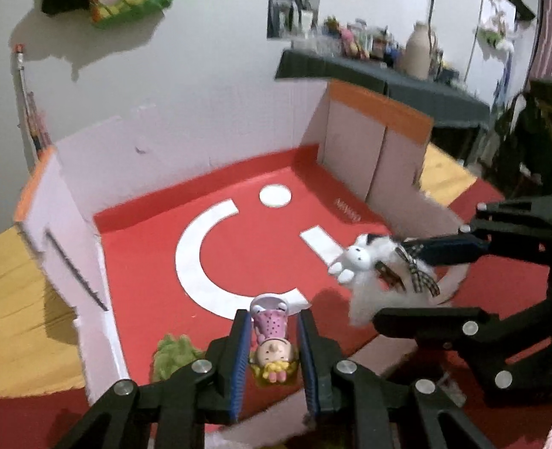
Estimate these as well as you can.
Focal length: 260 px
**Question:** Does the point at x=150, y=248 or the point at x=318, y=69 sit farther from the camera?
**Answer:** point at x=318, y=69

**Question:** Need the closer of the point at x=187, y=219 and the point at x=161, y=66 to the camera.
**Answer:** point at x=187, y=219

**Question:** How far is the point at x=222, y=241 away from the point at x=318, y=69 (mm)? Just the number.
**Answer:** 1048

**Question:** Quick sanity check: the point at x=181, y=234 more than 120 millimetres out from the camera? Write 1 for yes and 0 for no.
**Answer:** 1

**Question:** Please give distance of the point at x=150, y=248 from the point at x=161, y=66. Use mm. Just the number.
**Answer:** 1072

